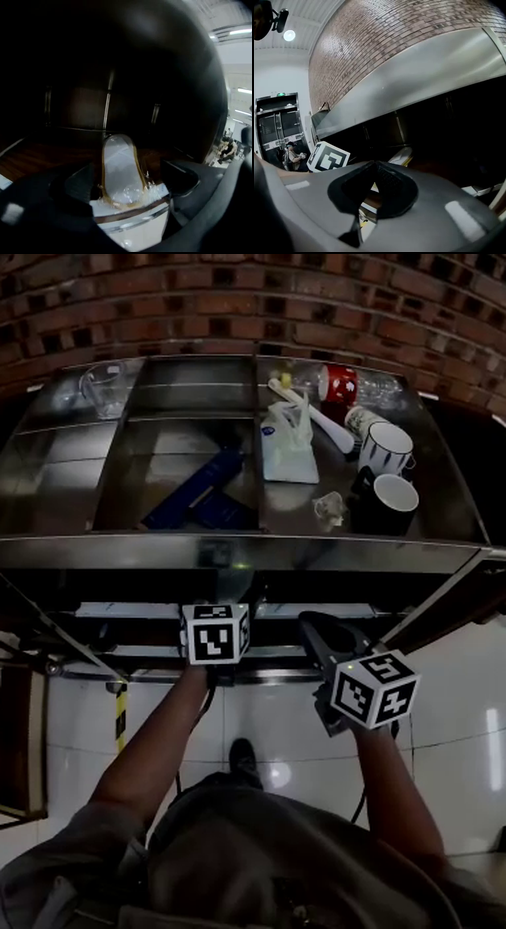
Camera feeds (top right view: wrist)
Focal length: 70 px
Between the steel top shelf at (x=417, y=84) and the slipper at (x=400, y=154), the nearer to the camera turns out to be the steel top shelf.
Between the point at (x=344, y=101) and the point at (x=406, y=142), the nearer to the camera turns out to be the point at (x=344, y=101).
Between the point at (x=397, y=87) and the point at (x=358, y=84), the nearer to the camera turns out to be the point at (x=397, y=87).
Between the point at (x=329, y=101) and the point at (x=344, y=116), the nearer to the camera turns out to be the point at (x=344, y=116).
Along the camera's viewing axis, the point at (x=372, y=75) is 113 millimetres out.
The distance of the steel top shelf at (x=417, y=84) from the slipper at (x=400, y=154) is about 323 millimetres.
